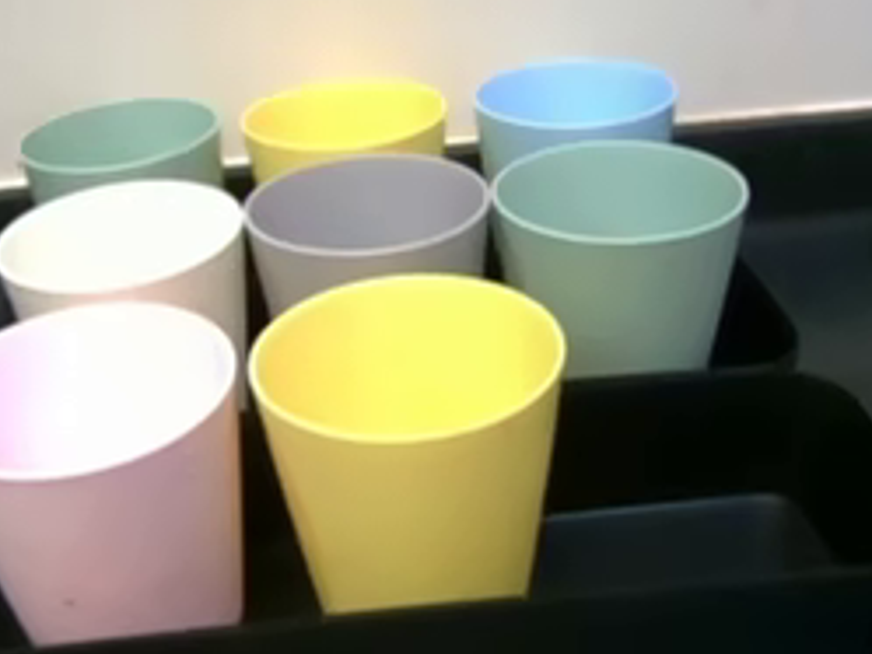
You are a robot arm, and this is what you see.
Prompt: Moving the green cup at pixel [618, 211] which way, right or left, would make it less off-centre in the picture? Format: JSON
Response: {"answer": "left"}

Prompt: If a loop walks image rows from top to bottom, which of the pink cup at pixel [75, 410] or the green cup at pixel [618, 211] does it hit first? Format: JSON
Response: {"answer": "the green cup"}

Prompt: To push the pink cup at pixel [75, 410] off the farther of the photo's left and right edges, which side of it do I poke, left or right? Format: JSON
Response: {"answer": "left"}

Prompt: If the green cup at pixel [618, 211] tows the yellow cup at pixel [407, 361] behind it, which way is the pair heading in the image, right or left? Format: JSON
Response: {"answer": "right"}

